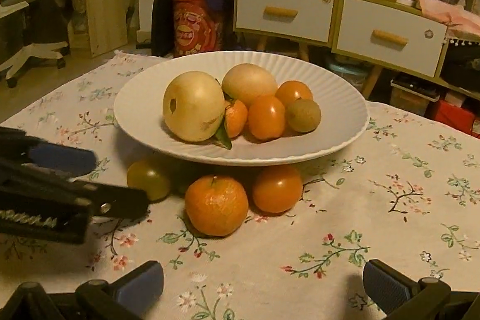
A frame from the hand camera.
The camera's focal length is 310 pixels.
The floral cloth at pixel x=418, y=195 would vanish from the frame earliest under a pan in which direction, left or right? left
Scanning sideways across the image, starting from which edge, left or right, would the floral cloth at pixel x=418, y=195 turn up later? left
If you pan a magnifier upward starting at the photo's bottom edge, which of the pale round fruit at pixel x=193, y=102 or the orange fruit at pixel x=216, y=200 does it pass over first? the orange fruit
If paint floods the photo upward from the bottom, does the pale round fruit at pixel x=193, y=102 stay clear of it longer than the orange fruit at pixel x=216, y=200? yes
